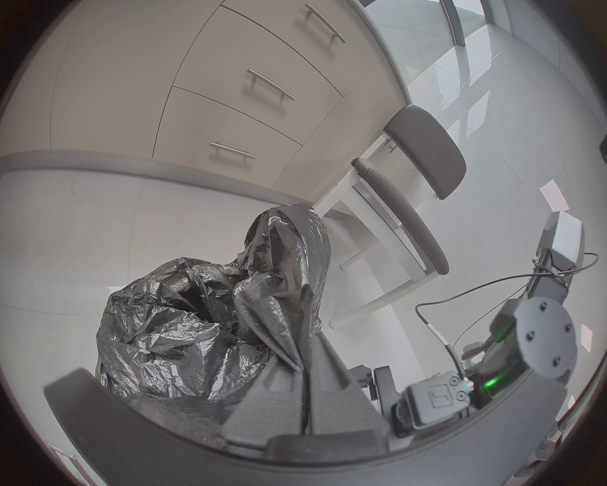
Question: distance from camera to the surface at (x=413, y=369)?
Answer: ~73.7 centimeters

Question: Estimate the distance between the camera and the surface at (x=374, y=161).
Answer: ~76.9 centimeters

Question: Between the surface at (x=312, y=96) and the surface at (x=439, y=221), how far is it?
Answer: ~98.9 centimeters

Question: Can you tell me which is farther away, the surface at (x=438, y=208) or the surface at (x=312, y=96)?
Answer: the surface at (x=438, y=208)

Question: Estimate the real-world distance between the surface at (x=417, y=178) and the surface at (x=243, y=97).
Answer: ~110.4 centimeters

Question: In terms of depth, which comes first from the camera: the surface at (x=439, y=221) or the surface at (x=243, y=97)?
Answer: the surface at (x=243, y=97)

